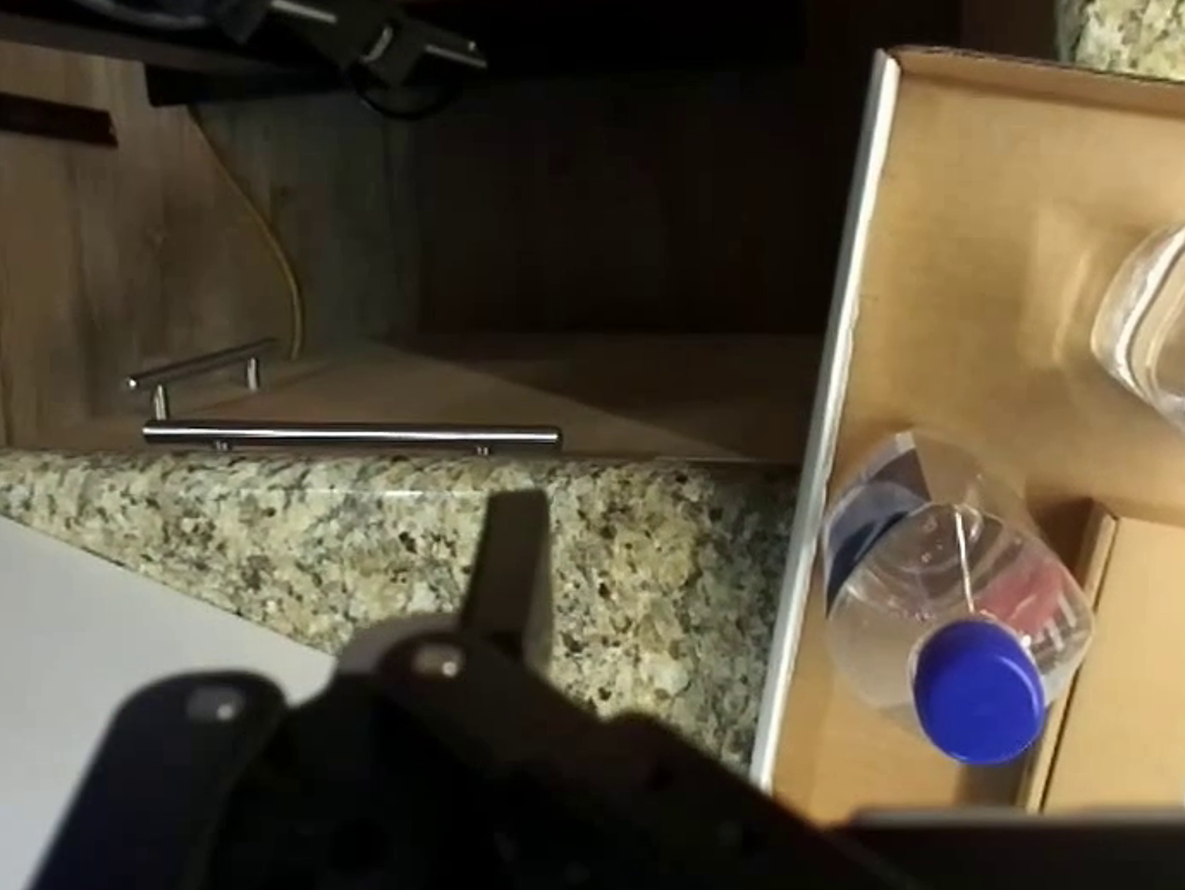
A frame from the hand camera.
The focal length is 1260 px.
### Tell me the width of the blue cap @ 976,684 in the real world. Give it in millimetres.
I'd estimate 30 millimetres.

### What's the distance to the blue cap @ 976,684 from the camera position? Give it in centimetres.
Roughly 29.9 centimetres.

